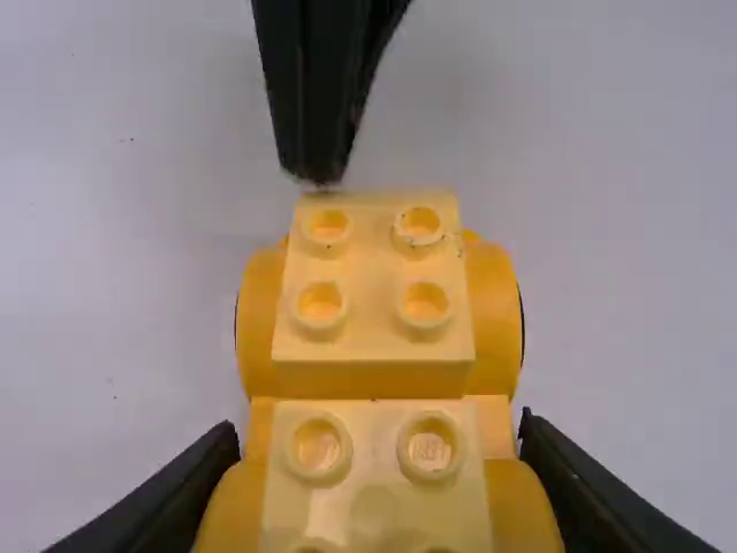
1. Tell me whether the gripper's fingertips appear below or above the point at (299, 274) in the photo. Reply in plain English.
The gripper's fingertips appear below the point at (299, 274) in the photo.
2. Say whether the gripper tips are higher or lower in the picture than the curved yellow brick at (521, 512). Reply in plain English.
The gripper tips are higher in the picture.
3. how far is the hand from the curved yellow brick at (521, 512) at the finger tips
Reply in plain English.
The gap between the jaw tips and the curved yellow brick at (521, 512) is about 0.035 metres.
